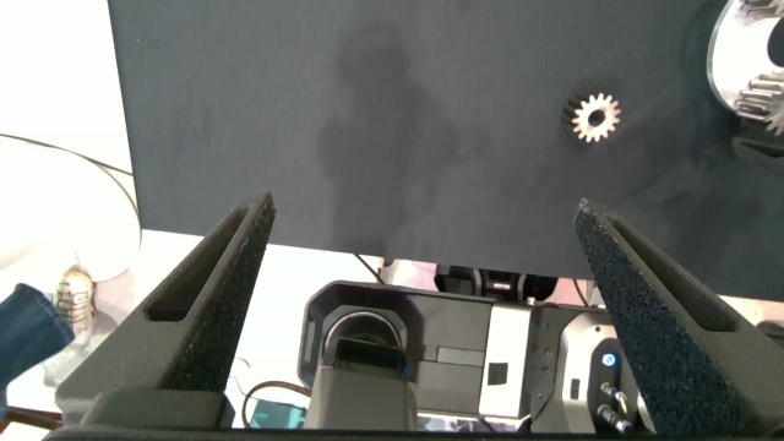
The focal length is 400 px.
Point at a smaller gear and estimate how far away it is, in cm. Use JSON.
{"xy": [592, 110], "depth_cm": 35.4}
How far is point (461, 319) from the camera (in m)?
0.498
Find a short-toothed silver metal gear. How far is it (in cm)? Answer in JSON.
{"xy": [761, 103], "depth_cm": 34.5}
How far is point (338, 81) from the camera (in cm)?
35.7
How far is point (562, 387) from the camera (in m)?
0.521
